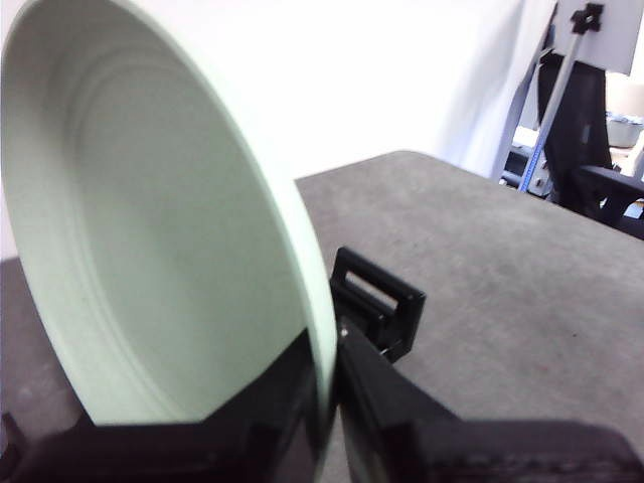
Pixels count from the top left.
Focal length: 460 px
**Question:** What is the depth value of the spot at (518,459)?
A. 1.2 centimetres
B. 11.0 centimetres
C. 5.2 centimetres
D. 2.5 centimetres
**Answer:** C

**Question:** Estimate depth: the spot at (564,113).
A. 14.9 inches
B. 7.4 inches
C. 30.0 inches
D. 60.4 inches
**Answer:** D

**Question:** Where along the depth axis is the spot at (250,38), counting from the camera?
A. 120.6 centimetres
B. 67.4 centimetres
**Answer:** B

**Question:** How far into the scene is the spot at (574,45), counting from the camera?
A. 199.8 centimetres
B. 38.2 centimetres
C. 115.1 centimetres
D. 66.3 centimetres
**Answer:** C

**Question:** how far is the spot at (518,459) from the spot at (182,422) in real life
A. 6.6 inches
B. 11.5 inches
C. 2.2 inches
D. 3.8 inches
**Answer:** A

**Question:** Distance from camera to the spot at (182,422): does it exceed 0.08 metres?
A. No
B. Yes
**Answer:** B

